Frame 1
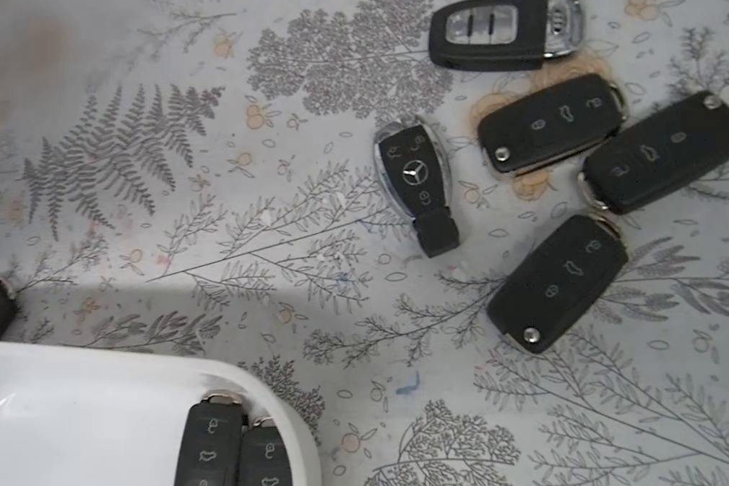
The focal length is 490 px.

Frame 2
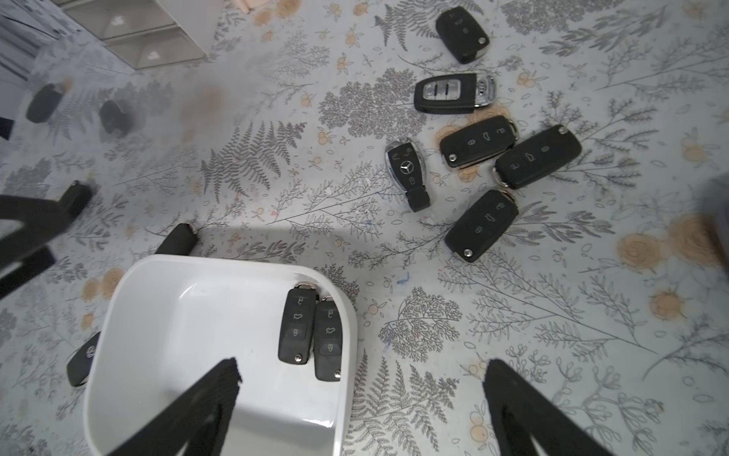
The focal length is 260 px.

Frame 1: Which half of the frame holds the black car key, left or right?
Right

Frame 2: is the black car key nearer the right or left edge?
Right

